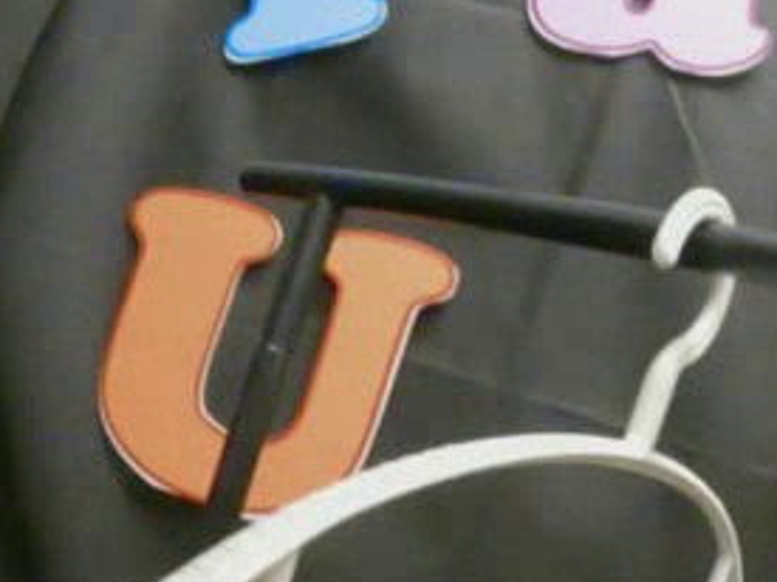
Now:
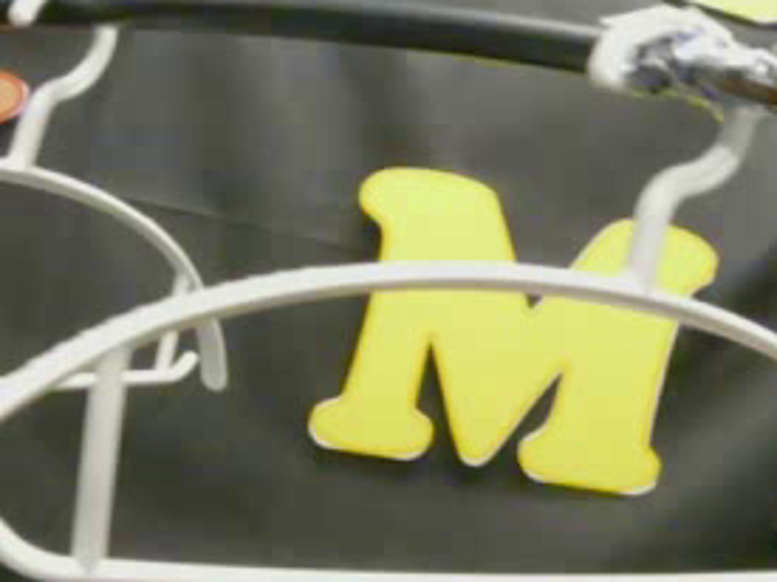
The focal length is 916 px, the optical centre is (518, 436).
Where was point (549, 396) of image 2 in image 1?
out of view
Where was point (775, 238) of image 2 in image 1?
out of view
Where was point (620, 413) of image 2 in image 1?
out of view
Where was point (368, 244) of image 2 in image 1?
out of view
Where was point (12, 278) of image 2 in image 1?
hidden
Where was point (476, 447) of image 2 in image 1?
out of view
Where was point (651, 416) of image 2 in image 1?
out of view
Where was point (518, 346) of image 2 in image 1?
out of view
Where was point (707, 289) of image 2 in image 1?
out of view
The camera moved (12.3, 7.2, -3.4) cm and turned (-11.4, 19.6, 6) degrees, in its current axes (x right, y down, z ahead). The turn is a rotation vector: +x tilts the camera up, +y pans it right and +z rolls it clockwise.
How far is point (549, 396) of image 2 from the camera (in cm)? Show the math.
In image 1: out of view, so can't triangulate
Depth ≈ 86.0 cm
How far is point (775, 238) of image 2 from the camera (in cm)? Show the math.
In image 1: out of view, so can't triangulate
Depth ≈ 86.5 cm
